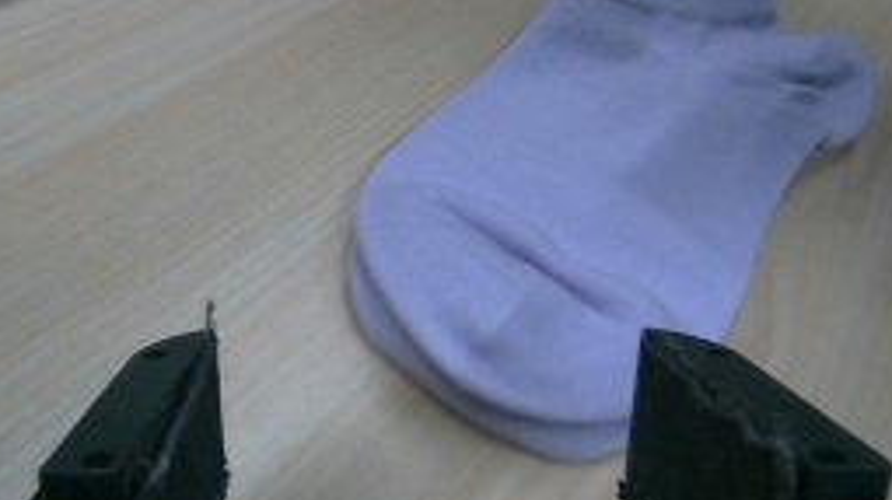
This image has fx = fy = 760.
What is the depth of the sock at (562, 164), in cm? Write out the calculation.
True size ≈ 8.7 cm
Edge pixels: (458, 93), (747, 290)
Apparent size = sqrt((747 - 458)^2 + (290 - 93)^2) = 350 px
Depth = focal length * true size / apparent size = 760 * 8.7 / 350 = 18.9 cm
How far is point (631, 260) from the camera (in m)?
0.179
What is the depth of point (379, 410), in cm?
14.4
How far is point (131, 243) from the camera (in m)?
0.151
